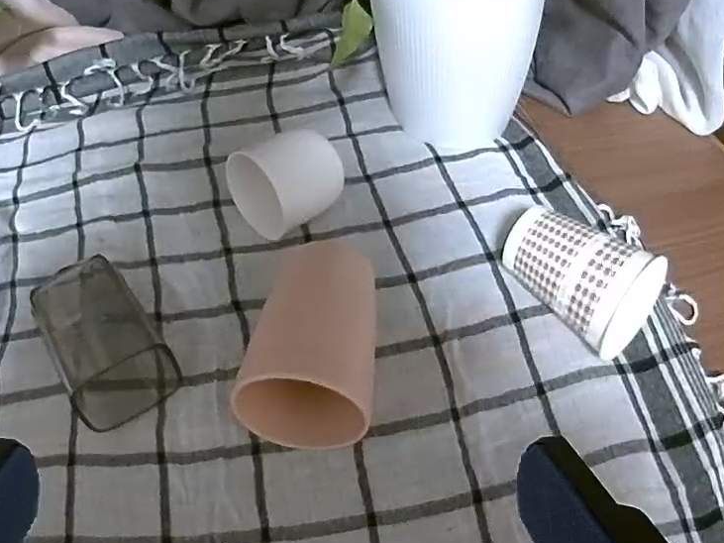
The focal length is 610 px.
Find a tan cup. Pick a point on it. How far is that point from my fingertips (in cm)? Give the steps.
Where the fingertips would meet: pixel (280, 439), depth ≈ 12.9 cm
Tan cup: pixel (275, 405), depth ≈ 34.4 cm
Forward = object depth - fingertip depth = 34.4 - 12.9 = 21.5 cm
Right of the fingertips ≈ -0.1 cm
Down from the fingertips ≈ 4.1 cm
Total distance = √(forward² + right² + down²) = √(21.5² + (-0.1)² + 4.1²) = 21.9 cm
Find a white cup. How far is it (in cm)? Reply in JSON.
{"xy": [286, 177], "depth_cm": 40.7}
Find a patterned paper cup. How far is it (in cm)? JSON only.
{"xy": [589, 275], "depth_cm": 32.2}
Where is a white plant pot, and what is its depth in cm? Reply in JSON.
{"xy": [452, 48], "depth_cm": 40.8}
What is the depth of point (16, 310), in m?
0.434
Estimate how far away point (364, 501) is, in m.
0.315
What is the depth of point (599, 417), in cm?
32.2
